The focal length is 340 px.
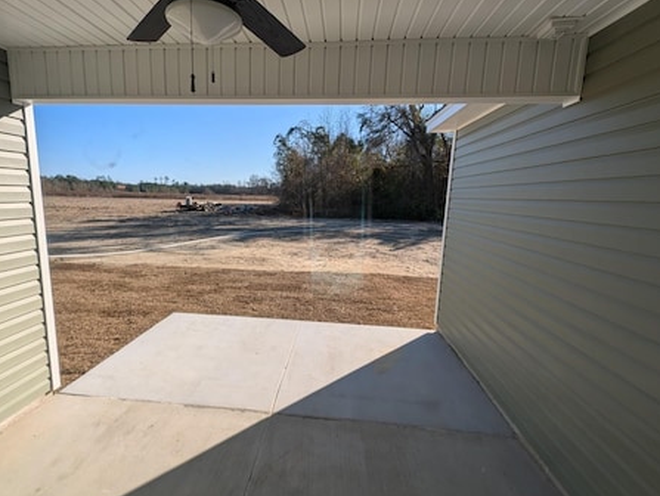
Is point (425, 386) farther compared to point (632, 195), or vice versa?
point (425, 386)

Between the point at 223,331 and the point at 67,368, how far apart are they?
141 cm

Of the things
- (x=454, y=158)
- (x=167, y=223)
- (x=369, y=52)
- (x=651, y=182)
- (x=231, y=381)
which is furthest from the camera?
(x=167, y=223)

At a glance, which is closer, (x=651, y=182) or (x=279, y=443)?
(x=651, y=182)

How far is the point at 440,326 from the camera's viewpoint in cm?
390

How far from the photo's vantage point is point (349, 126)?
1298 centimetres

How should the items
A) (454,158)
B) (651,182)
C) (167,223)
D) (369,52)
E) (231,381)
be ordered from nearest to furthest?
(651,182), (369,52), (231,381), (454,158), (167,223)

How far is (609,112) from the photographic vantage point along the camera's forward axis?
173 centimetres

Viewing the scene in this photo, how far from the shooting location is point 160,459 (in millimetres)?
1833

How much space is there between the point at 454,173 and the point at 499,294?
5.31 feet

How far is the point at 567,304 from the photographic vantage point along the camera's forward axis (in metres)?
1.92

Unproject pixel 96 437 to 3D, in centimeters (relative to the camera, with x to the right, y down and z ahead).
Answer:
(-144, 117, 195)

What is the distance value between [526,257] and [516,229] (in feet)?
0.84

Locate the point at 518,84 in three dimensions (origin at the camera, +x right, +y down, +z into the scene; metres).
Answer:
(1.03, -0.90, 2.00)

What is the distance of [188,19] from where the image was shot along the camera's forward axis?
1.06 m

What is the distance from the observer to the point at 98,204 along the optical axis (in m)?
15.2

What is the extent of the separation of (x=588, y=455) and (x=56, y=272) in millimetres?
7476

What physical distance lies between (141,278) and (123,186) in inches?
604

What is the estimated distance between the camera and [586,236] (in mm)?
1810

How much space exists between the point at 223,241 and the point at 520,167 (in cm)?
800

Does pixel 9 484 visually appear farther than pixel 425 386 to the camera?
No

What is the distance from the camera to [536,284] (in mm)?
2191

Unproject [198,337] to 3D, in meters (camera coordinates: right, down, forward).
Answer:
(-1.39, 0.93, 3.42)
